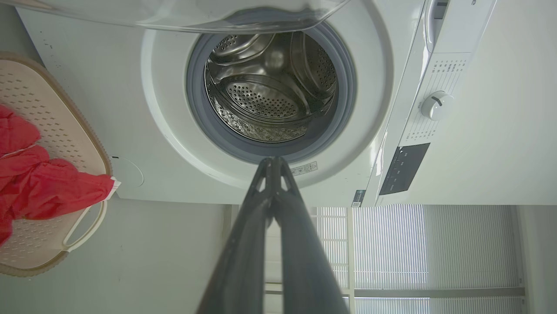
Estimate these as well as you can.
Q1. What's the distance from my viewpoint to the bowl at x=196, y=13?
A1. approx. 0.364 meters

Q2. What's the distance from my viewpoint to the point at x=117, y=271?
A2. approx. 0.655 meters

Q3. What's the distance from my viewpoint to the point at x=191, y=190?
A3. approx. 0.579 meters

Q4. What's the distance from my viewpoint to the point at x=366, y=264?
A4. approx. 2.351 meters

